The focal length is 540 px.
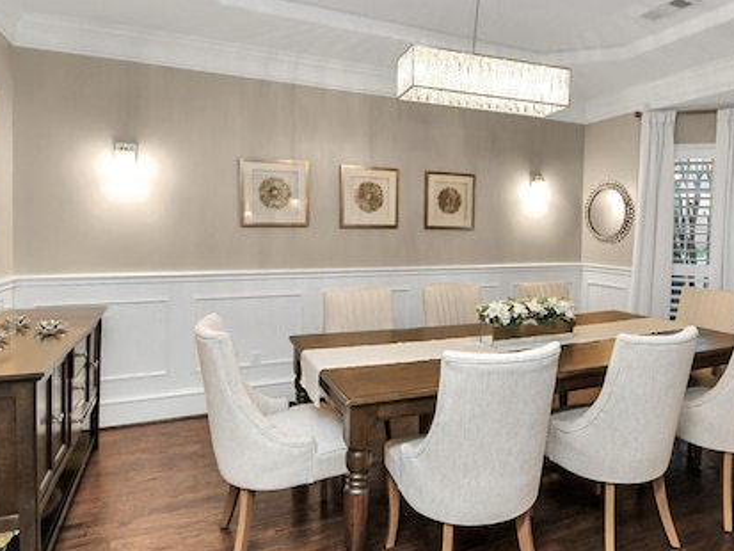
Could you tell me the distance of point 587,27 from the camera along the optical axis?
3.48 metres

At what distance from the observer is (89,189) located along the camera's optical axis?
12.5 feet

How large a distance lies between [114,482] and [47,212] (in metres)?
1.77

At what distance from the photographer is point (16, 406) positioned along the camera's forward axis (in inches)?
80.3

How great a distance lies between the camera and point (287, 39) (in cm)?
377

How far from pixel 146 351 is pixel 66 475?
43.9 inches

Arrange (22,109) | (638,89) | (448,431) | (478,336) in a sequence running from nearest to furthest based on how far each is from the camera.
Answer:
(448,431) < (478,336) < (22,109) < (638,89)

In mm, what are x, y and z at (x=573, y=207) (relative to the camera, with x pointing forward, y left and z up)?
(5188, -2081, 688)

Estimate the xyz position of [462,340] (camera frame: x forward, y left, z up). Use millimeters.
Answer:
(2932, -537, -351)

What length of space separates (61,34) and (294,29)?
1454 millimetres

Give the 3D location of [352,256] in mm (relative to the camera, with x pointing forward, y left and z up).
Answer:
(4454, 93, 159)

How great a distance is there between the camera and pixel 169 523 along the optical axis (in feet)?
8.87

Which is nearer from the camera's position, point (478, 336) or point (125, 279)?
point (478, 336)

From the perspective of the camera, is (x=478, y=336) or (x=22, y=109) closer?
(x=478, y=336)

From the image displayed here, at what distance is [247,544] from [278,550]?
0.44ft

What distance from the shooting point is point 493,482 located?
6.17 ft

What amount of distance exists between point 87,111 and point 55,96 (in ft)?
0.61

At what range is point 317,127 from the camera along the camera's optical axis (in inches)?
167

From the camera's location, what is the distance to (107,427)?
12.9 ft

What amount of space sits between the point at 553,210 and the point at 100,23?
396 centimetres

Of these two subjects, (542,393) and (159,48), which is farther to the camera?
(159,48)

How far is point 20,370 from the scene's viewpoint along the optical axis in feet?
6.67

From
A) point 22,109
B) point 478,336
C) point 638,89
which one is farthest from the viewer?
point 638,89
